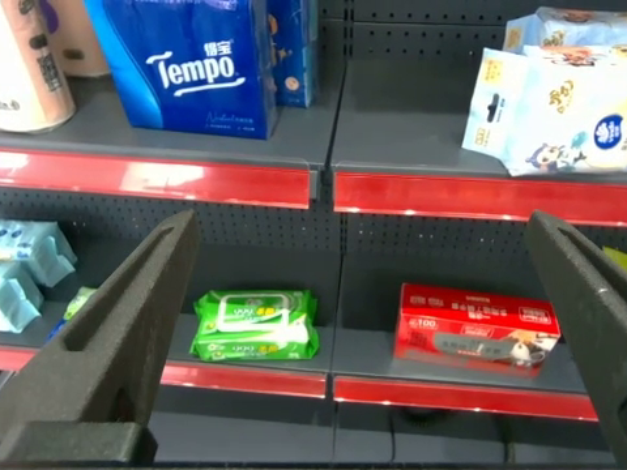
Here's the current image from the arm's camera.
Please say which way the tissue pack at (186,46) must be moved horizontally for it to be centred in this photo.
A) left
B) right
B
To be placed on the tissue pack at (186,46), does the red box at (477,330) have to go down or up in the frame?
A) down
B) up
B
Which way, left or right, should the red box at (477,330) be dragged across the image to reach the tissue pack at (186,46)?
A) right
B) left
B
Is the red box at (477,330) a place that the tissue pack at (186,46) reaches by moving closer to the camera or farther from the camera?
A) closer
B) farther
B
